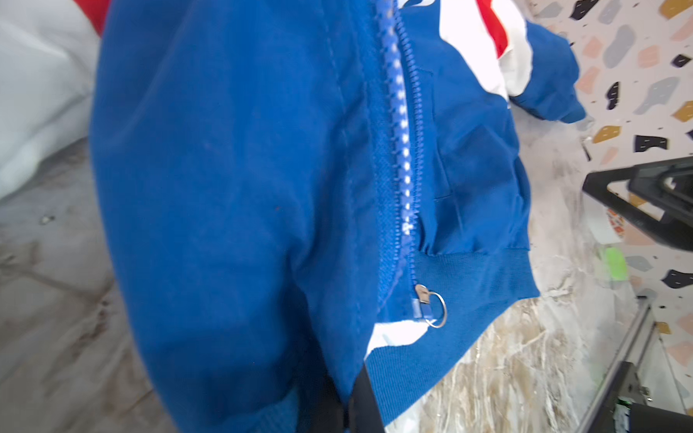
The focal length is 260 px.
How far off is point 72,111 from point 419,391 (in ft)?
0.726

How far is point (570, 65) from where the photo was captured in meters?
0.358

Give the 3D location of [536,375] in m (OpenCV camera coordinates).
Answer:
(0.188, 0.148, 0.255)

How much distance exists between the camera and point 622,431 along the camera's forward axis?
0.292 metres

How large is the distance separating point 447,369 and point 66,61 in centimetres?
24.7

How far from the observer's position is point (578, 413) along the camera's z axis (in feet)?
0.922

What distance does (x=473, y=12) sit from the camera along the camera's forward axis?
250 mm

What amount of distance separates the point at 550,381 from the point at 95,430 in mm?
362

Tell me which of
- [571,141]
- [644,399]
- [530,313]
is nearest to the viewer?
[530,313]

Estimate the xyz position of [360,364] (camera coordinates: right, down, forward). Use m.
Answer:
(0.004, 0.043, 0.079)

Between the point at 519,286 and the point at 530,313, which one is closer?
the point at 519,286

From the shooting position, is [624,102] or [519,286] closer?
[519,286]

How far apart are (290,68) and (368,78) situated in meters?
0.025

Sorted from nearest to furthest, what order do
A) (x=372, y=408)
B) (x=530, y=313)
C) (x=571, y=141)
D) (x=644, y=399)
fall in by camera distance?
1. (x=372, y=408)
2. (x=530, y=313)
3. (x=644, y=399)
4. (x=571, y=141)

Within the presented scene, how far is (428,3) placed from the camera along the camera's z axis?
222 mm

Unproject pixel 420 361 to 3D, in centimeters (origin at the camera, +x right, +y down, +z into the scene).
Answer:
(4.9, 9.0, 16.8)

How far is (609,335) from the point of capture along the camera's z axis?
0.372 metres

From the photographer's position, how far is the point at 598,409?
0.982 feet

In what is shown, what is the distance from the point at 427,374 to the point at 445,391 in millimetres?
32

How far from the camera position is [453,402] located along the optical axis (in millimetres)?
190

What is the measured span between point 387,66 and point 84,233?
134 millimetres

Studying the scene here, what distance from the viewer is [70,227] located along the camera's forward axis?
0.339 feet

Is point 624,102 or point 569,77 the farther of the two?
point 624,102
